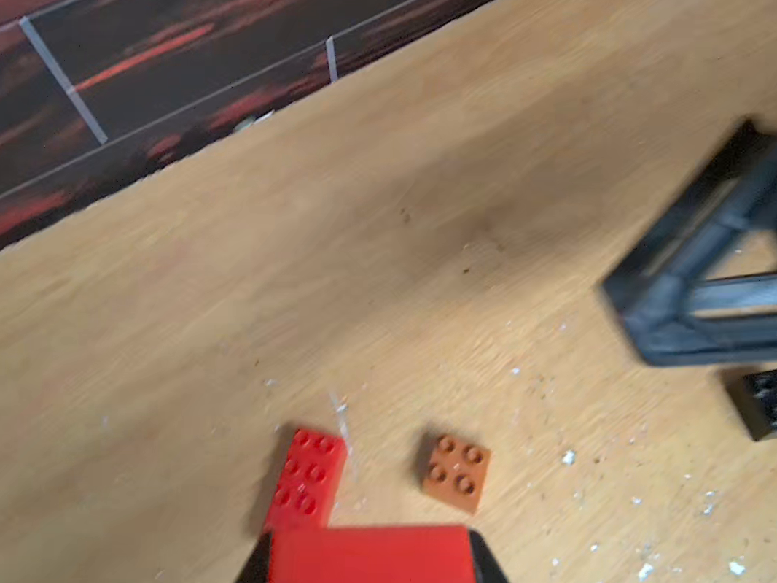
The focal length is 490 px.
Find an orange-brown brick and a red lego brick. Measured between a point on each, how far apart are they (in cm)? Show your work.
Orange-brown brick: at (458, 465), depth ≈ 27.4 cm
Red lego brick: at (303, 499), depth ≈ 27.4 cm
Gap in the image plane ≈ 8.8 cm
Depth gap = 27.4 − 27.4 = 0.0 cm
Distance = √(gap in the image plane² + depth gap²) = √(8.8² + 0.0²) = 8.8 cm
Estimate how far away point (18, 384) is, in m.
0.354
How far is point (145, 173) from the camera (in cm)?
45.8
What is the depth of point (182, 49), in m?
0.397
